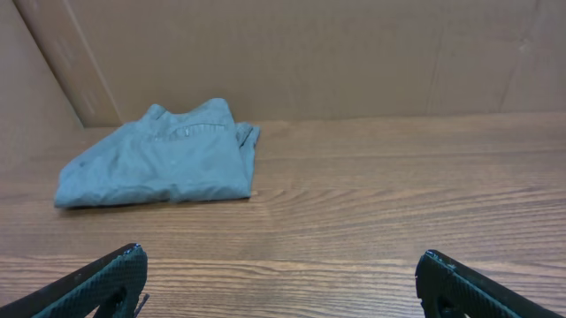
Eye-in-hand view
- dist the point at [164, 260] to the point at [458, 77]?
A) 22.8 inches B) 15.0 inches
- A
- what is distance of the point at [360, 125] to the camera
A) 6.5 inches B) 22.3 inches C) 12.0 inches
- B
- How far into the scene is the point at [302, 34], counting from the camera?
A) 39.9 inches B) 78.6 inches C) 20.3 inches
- C
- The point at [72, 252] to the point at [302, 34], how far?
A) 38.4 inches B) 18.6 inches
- B
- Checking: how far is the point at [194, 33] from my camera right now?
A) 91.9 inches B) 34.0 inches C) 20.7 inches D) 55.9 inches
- C
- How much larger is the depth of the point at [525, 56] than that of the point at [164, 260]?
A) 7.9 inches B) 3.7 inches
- A
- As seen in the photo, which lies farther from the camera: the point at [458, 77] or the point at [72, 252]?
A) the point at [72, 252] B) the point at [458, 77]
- B
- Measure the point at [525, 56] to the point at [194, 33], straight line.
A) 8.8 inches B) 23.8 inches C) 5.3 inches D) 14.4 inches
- B
